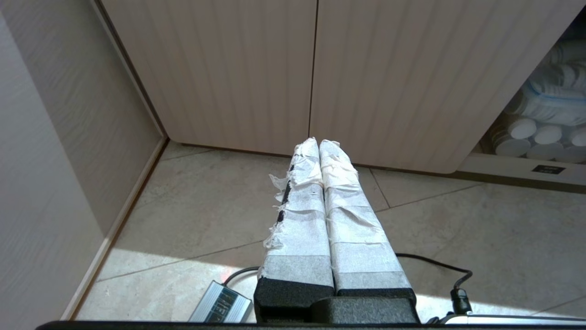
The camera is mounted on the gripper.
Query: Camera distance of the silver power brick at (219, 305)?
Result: 25.8 in
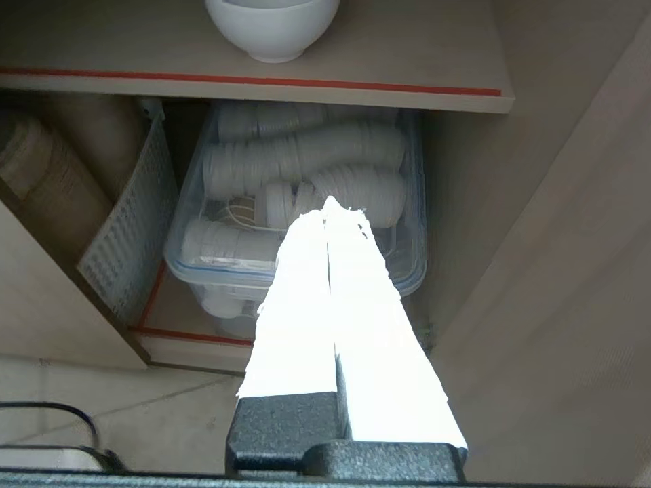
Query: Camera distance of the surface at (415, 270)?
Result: 19.7 in
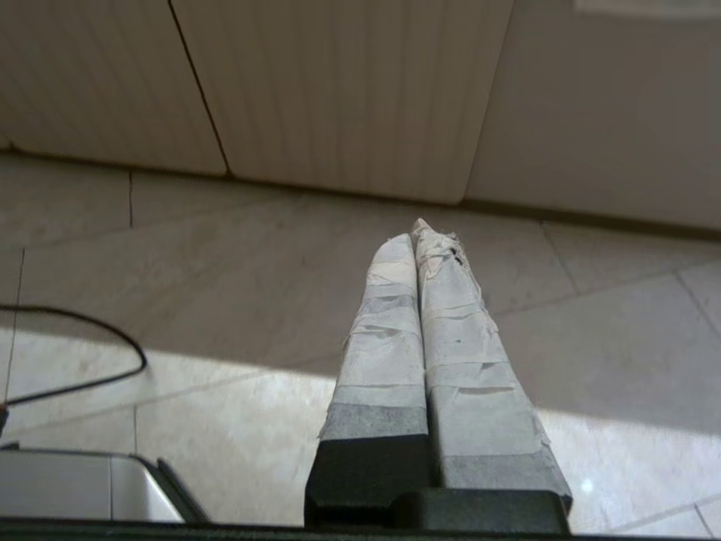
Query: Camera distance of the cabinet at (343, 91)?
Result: 27.2 in
